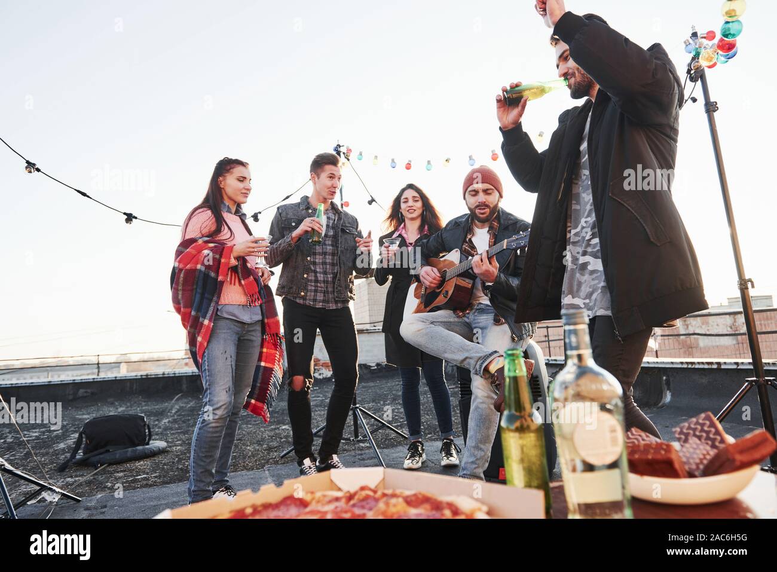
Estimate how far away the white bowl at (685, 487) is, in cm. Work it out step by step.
Opposite edges: (628, 487), (754, 479)
Physical size ≈ 21.6 cm
Size in pixels = √((754 - 628)² + (487 - 479)²) = 126 px
Focal length ≈ 470 px
Distance = focal length · physical size / size in pixels = 470 · 21.6 / 126 = 80.6 cm
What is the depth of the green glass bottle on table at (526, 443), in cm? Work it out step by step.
Opposite edges: (527, 361), (545, 515)
Physical size ≈ 28.4 cm
Size in pixels = √((545 - 527)² + (515 - 361)²) = 155 px
Distance = focal length · physical size / size in pixels = 470 · 28.4 / 155 = 86.1 cm
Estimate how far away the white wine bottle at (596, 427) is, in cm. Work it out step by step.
Opposite edges: (579, 309), (596, 517)
Physical size ≈ 34.8 cm
Size in pixels = √((596 - 579)² + (517 - 309)²) = 209 px
Distance = focal length · physical size / size in pixels = 470 · 34.8 / 209 = 78.3 cm
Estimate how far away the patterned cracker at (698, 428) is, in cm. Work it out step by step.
Opposite edges: (675, 436), (728, 436)
Physical size ≈ 11.0 cm
Size in pixels = 728 - 675 = 53 px
Distance = focal length · physical size / size in pixels = 470 · 11.0 / 53 = 97.5 cm
